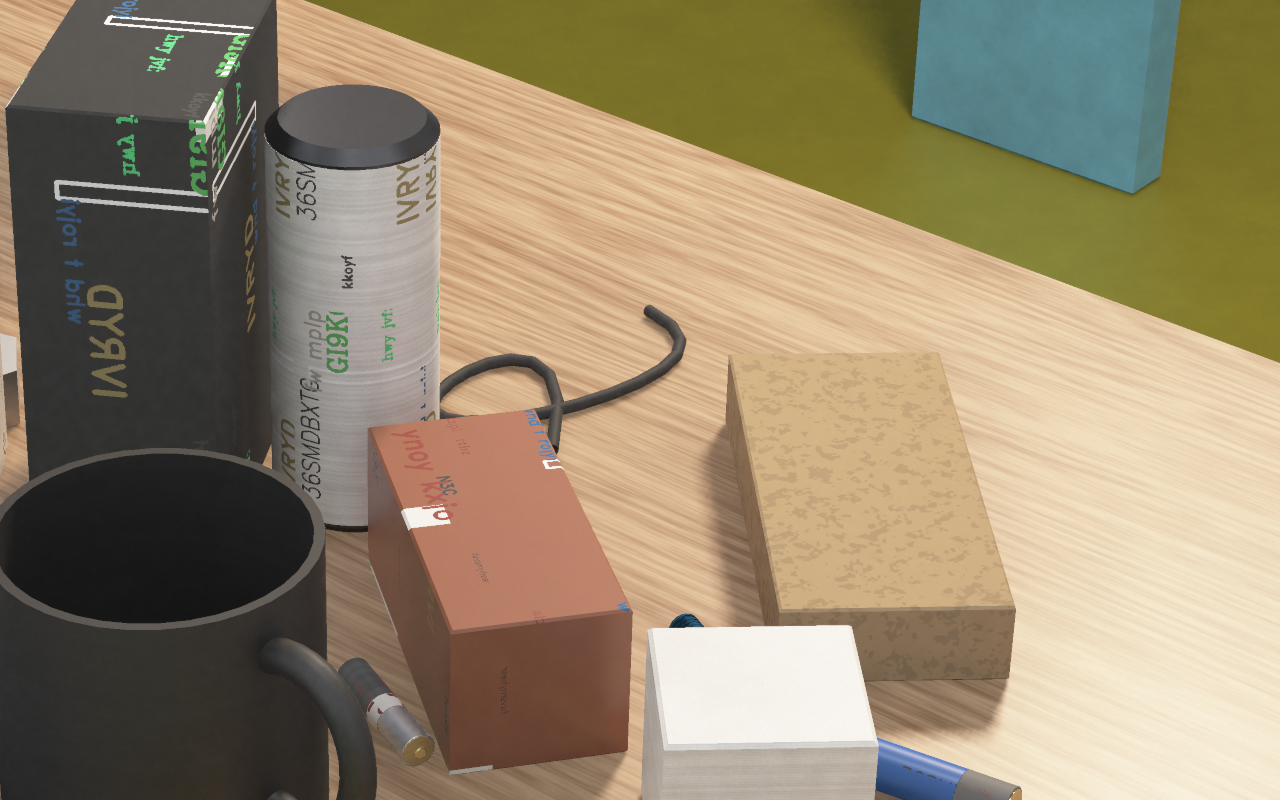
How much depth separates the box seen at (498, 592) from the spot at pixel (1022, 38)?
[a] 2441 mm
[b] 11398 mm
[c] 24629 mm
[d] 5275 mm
a
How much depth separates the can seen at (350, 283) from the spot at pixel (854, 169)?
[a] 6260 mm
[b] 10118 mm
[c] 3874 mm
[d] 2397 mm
d
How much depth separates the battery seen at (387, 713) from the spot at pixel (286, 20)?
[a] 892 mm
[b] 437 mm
b
